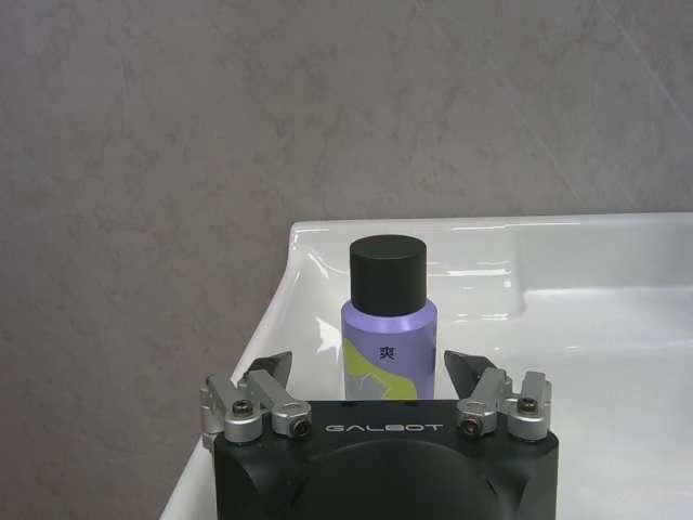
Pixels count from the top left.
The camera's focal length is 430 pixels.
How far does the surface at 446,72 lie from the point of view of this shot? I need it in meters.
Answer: 0.366
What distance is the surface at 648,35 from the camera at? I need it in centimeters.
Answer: 34.8
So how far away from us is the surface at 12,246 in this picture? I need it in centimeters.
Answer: 45.3
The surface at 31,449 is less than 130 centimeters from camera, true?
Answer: Yes.
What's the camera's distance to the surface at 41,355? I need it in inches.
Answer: 19.9
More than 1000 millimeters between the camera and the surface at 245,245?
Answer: No.
